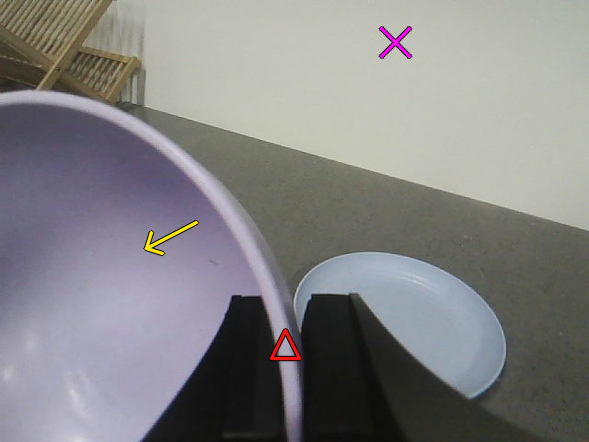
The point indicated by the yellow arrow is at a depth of 5.8 in.
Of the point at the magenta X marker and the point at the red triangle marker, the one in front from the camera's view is the point at the red triangle marker.
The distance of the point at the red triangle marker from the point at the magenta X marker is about 31.6 in.
